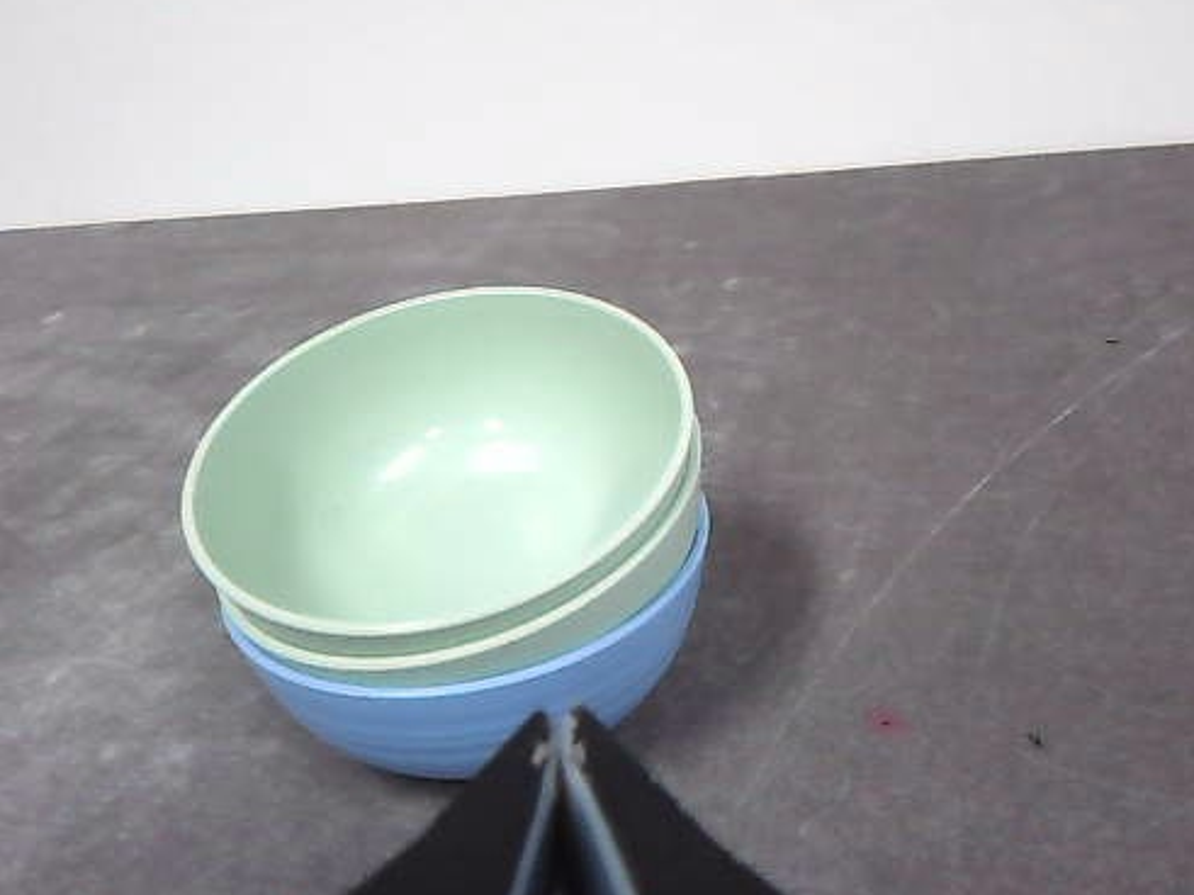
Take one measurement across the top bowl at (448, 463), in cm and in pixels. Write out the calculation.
Real size: about 12.8 cm
Opposite edges: (195, 558), (686, 379)
Size in the image = sqrt((686 - 195)^2 + (558 - 379)^2) = 523 px
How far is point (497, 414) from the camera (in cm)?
35.1
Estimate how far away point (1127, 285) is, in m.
0.503
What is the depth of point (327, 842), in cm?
29.1
